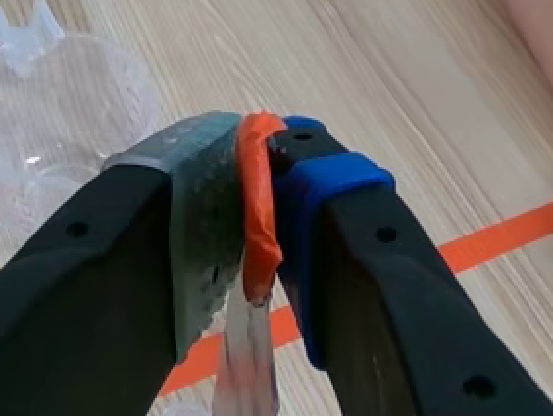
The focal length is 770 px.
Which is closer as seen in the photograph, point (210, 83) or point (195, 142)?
point (195, 142)

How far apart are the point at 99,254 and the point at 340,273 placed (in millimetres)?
29

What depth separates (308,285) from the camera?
11.0cm

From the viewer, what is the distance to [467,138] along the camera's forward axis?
0.531 metres

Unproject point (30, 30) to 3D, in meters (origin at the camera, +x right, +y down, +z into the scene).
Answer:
(-0.131, -0.095, 0.412)

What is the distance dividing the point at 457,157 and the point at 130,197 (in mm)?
445

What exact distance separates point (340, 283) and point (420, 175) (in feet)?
1.370

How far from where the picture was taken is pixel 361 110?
523 mm

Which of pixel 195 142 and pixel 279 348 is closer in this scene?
pixel 195 142

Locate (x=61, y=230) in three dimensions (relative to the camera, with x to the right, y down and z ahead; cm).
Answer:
(-2.5, 0.2, 9.2)

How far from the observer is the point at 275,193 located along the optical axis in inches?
4.55

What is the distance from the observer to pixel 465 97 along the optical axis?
1.806ft

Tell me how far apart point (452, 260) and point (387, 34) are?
19.1 cm

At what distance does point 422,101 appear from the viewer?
0.541 meters

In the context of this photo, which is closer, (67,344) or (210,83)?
(67,344)

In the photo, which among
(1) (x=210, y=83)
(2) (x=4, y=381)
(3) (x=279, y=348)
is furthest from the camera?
(1) (x=210, y=83)

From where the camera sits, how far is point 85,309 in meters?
0.086

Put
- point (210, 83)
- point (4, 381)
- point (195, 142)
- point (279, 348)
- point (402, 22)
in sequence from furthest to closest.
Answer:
point (402, 22), point (210, 83), point (279, 348), point (195, 142), point (4, 381)

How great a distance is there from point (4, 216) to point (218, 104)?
0.150 meters

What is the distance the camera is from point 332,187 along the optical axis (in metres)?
0.102

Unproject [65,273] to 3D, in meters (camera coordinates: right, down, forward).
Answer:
(-0.022, 0.007, 0.082)

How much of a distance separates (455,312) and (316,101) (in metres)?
0.452

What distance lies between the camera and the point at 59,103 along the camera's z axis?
0.443m
